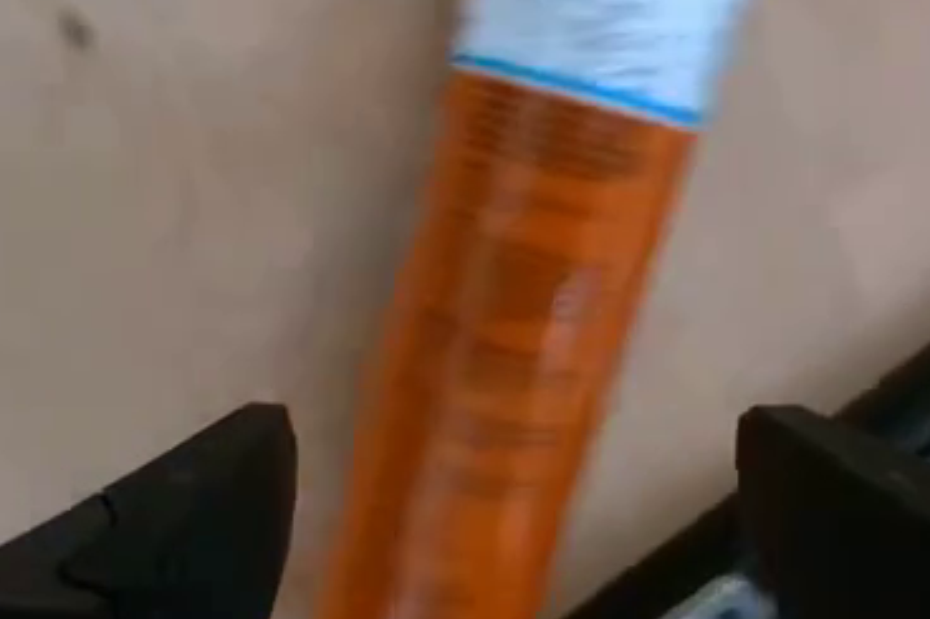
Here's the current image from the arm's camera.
Measured only along the gripper's pointing direction, how far away from the fingertips is the tube @ (x=539, y=304) (millimetres)?
Approx. 41 mm.
